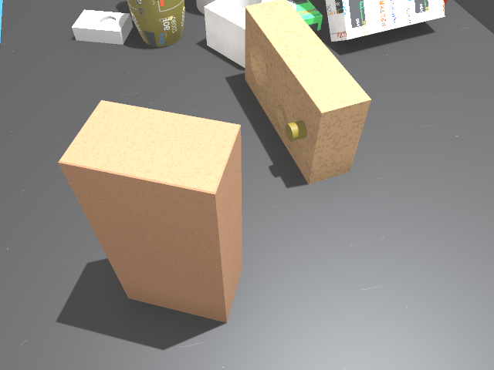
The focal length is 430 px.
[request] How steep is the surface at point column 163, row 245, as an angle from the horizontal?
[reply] approximately 90°
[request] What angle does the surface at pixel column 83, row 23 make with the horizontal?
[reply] approximately 0°
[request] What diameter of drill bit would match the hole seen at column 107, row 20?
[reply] approximately 23 millimetres
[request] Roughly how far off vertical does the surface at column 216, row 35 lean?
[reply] approximately 0°
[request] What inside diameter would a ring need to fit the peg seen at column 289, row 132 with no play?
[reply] approximately 18 millimetres
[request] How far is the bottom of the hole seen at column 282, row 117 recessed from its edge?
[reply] approximately 7 millimetres
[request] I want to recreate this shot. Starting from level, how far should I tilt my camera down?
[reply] approximately 52°
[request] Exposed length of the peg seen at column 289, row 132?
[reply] approximately 15 millimetres
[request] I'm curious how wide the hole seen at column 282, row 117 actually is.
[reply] approximately 30 millimetres
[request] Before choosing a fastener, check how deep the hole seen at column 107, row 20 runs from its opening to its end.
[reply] approximately 4 millimetres
